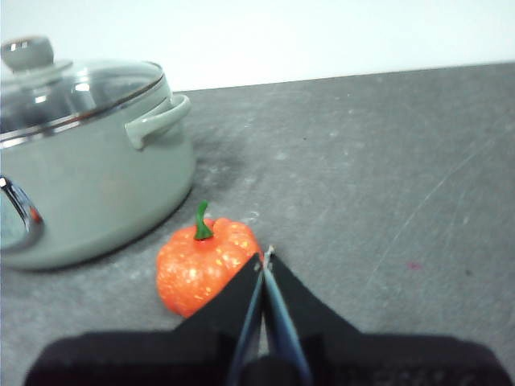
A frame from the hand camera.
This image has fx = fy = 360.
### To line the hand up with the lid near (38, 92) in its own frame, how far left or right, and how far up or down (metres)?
Left by 0.221 m, up by 0.034 m

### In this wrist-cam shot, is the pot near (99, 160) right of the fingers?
No

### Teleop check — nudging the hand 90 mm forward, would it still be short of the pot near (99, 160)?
Yes

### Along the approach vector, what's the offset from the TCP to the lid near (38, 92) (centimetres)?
About 25.3 cm

